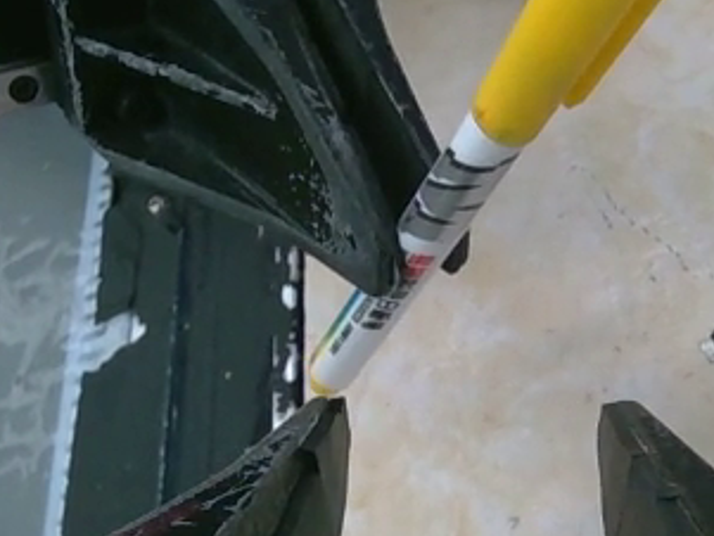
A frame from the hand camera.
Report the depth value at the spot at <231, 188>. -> About 185 millimeters from the camera.
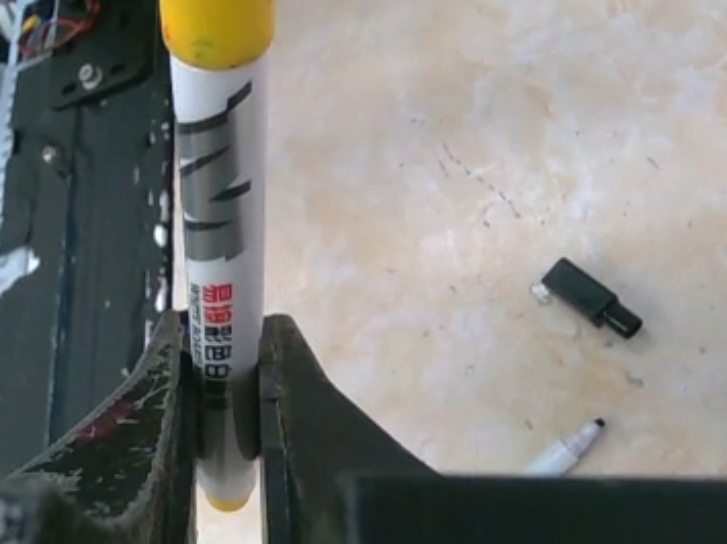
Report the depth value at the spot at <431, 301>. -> About 319 millimeters from the camera.
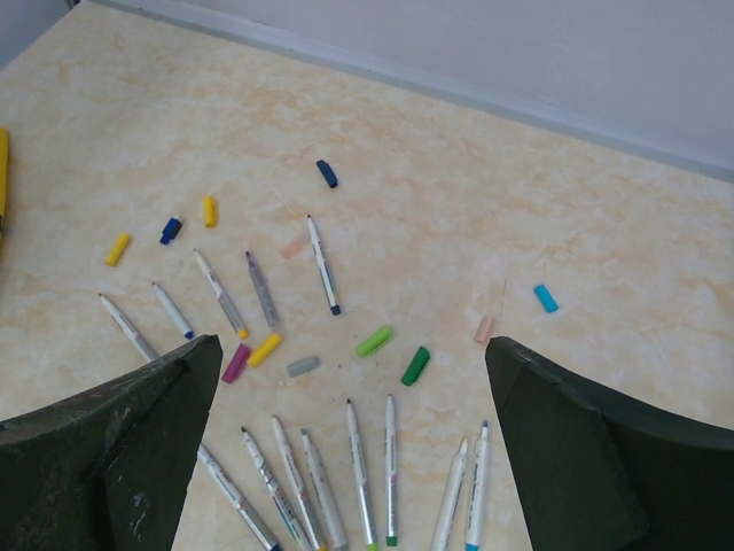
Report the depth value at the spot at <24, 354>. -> About 484 millimeters from the camera.
